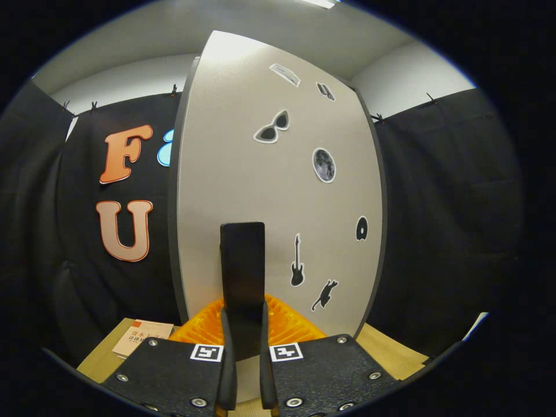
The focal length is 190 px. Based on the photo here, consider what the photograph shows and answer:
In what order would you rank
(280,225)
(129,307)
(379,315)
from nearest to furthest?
(280,225) → (129,307) → (379,315)

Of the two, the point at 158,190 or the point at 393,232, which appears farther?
the point at 393,232

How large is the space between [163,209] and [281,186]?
22.52 inches

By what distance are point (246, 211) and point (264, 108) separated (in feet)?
0.43

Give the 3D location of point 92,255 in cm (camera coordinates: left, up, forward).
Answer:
(73.7, -21.6, 46.4)

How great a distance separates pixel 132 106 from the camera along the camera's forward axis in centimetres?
60.4

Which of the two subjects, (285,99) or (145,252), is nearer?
(285,99)

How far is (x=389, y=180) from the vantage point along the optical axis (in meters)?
0.94

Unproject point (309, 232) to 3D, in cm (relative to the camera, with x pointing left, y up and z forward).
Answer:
(-3.4, -2.8, 19.6)

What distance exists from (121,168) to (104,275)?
20.47 inches

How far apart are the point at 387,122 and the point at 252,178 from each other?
1252mm

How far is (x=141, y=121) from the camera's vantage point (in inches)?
23.97

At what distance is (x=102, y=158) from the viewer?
20.78 inches

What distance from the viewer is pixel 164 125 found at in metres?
0.64

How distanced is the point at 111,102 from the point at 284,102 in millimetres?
1178

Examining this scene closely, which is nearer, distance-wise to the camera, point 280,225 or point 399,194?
point 280,225

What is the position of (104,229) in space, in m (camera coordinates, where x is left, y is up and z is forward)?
(0.659, -0.085, 0.500)

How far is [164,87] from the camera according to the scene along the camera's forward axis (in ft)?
2.32

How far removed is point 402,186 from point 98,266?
60.51 inches

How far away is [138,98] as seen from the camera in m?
0.62

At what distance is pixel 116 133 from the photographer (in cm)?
56.1

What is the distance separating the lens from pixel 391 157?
3.085 feet

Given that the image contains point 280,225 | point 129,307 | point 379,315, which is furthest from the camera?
point 379,315
